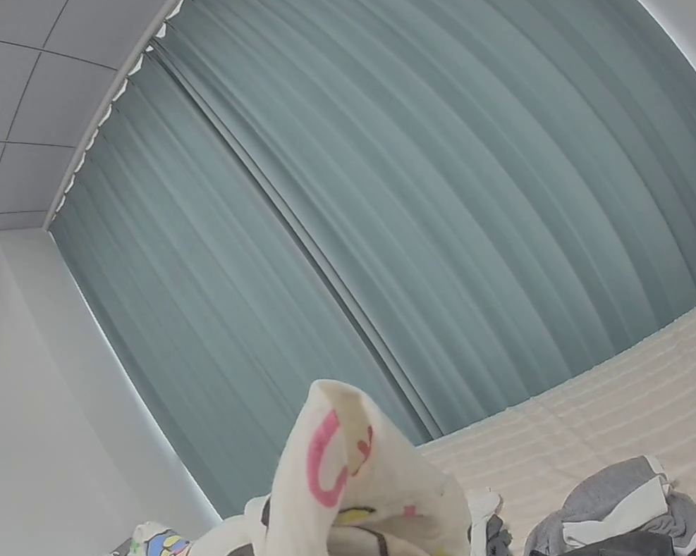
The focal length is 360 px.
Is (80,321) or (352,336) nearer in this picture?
(352,336)

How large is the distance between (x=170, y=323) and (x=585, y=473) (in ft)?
6.643

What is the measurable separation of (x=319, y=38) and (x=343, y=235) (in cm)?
88.6

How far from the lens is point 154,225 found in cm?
191.6

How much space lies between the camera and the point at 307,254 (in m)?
1.633

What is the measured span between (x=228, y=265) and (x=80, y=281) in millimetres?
1414

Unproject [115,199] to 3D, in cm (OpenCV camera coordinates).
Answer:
(-142.4, -56.2, 201.5)

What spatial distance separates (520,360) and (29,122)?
278.4cm

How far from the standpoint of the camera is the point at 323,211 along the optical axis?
5.238 ft

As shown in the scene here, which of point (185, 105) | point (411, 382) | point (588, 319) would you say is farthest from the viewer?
point (185, 105)

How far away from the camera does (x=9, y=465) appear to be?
1.347 m

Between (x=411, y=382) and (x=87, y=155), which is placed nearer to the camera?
(x=411, y=382)

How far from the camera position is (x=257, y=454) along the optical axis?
1.840 metres

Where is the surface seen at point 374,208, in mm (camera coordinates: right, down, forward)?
(110, -284, 1530)

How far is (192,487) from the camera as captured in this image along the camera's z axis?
1.986 m

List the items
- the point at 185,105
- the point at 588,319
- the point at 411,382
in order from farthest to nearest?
the point at 185,105 → the point at 411,382 → the point at 588,319

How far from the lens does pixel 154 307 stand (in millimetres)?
1986

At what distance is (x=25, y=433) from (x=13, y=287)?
3.356ft

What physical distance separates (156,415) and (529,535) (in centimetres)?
227.5

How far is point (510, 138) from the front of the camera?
4.412 ft

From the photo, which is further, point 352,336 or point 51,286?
point 51,286

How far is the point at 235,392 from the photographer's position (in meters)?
1.846

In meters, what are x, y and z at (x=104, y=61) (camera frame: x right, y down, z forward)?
(-1.297, -1.336, 1.699)
